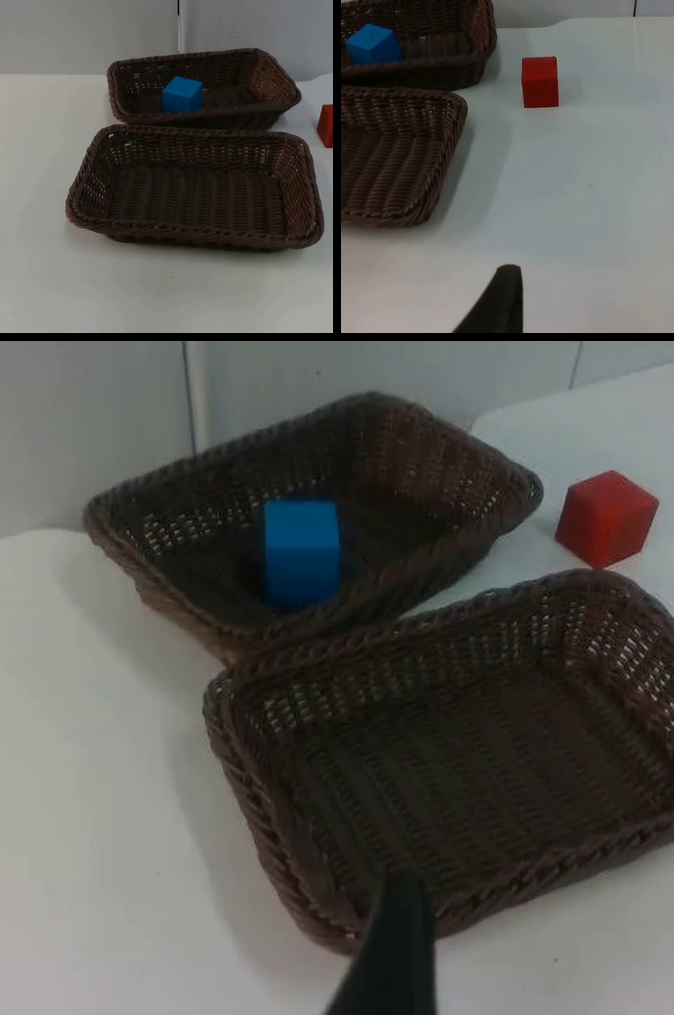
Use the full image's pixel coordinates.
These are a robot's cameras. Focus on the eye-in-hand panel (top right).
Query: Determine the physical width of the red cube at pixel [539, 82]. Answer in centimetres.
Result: around 4.8 centimetres
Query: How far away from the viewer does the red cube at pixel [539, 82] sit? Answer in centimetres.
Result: around 55.8 centimetres
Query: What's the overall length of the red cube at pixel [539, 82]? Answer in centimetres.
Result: around 6.7 centimetres
